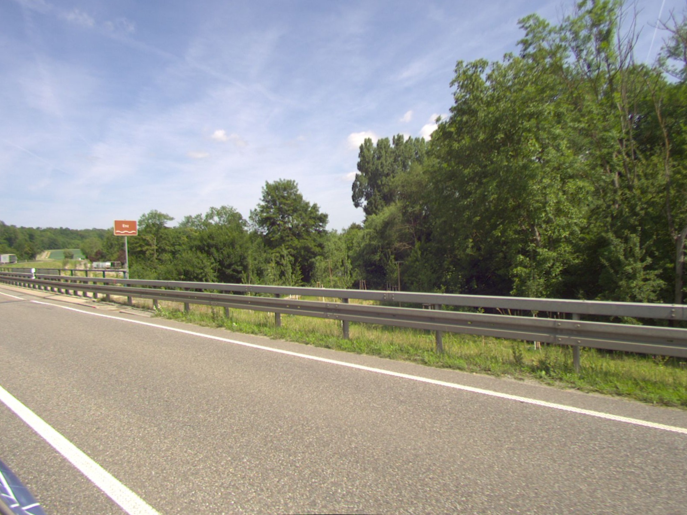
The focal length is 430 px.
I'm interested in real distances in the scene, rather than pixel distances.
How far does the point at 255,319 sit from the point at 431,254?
28194 millimetres

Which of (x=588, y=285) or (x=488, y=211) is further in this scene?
(x=488, y=211)

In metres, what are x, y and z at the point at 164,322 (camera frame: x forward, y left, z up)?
(10.72, 4.52, -1.60)

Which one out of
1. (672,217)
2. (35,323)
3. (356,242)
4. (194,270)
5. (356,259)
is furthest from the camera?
(356,242)

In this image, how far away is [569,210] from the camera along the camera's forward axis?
2803 cm

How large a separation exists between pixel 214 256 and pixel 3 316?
3657cm

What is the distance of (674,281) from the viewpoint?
21.1 m

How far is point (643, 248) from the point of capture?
19.7 m

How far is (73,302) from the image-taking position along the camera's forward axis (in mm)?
16754

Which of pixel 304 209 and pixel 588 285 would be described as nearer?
pixel 588 285

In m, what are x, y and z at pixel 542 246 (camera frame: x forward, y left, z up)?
(28.40, -13.08, 0.68)

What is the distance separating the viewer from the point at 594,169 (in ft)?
70.6

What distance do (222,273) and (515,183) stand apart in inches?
1446

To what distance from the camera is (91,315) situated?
12.8m

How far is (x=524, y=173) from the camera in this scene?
71.2 feet

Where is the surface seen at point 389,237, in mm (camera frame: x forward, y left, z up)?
(59022, -6242, 2674)

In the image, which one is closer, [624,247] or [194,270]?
[624,247]

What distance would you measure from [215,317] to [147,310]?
155 inches

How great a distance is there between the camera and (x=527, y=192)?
21596mm

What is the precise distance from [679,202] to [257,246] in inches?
2036

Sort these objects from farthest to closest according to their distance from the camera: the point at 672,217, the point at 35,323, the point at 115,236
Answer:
the point at 672,217, the point at 115,236, the point at 35,323

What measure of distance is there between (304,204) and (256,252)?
44.0 ft

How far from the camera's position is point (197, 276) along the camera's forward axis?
4720 centimetres
